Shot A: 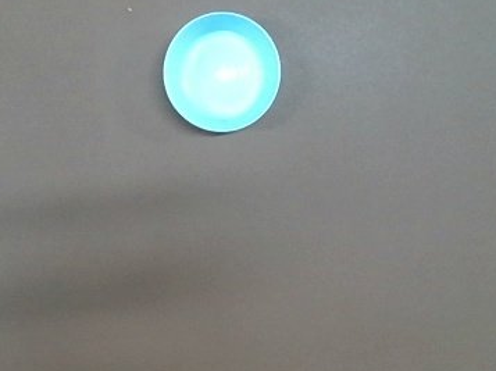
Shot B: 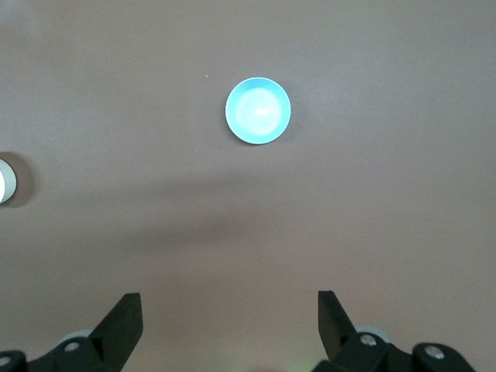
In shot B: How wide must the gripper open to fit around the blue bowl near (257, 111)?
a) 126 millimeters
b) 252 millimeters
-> a
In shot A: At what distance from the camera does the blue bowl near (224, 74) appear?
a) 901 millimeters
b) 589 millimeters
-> b
